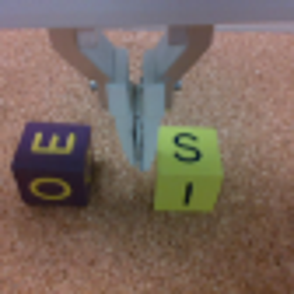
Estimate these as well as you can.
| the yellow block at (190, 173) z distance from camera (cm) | 18.6 |
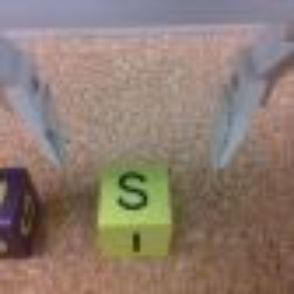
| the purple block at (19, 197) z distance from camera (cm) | 17.5 |
